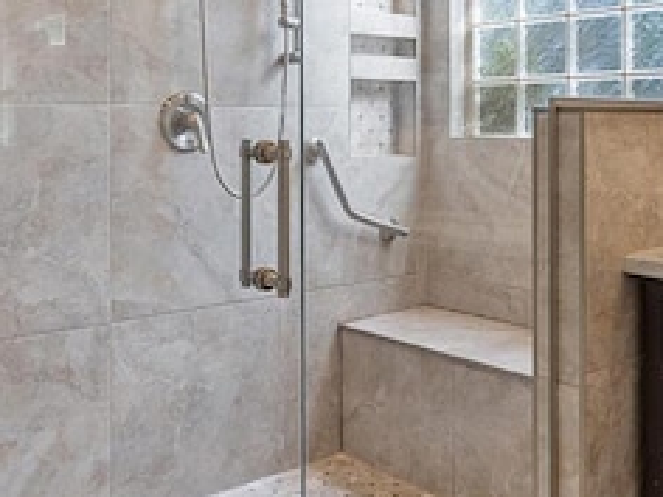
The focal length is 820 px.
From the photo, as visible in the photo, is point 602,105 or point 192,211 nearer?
point 602,105

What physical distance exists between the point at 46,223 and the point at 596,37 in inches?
63.8

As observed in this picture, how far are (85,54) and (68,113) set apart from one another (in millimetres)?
167

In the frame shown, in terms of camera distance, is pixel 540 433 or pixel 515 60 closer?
pixel 540 433

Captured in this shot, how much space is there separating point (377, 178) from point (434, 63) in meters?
0.40

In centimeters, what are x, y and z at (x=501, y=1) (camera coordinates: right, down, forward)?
(52, -76, 241)

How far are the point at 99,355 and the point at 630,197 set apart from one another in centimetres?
147

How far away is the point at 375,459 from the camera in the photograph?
2.60 meters

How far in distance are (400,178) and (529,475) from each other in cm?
89

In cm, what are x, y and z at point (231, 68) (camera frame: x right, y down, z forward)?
(-29, -52, 230)

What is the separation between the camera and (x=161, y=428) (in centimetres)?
249

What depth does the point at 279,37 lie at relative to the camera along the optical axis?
226 cm

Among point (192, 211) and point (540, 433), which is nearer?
point (540, 433)

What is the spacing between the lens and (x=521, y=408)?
215cm

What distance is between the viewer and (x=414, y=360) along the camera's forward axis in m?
2.48

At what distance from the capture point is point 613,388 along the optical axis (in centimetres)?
191

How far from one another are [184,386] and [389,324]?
2.08ft

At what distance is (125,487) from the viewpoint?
2429 millimetres

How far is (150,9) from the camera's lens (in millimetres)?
2243

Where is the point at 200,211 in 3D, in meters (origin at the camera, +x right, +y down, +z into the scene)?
(-0.38, -0.12, 2.38)

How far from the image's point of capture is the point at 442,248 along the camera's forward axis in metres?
2.50
